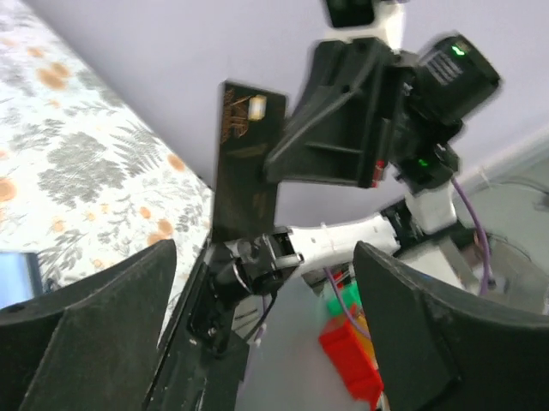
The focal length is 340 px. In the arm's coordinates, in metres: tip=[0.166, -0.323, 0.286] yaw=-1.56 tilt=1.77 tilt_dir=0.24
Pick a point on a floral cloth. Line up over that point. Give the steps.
Floral cloth: pixel (94, 188)
Spot straight below the gripper: below the image
Gap right in the image: about -0.058 m
Gap up in the image: about 0.283 m
Image right, in the arm's axes = (cos(yaw), sin(yaw)) = (cos(-1.56), sin(-1.56)) = (0.011, -1.000)
Image up, in the arm's axes = (-sin(yaw), cos(yaw)) = (1.000, 0.011)
Move = gap right * image right + gap up * image up = -0.058 * (0.011, -1.000) + 0.283 * (1.000, 0.011) = (0.282, 0.061) m
New position = tip + move = (0.166, -0.323) + (0.282, 0.061) = (0.448, -0.262) m
Distance to move = sqrt(0.282^2 + 0.061^2) = 0.289 m
Already lined up (within 0.02 m)? 0.289 >= 0.02, so no
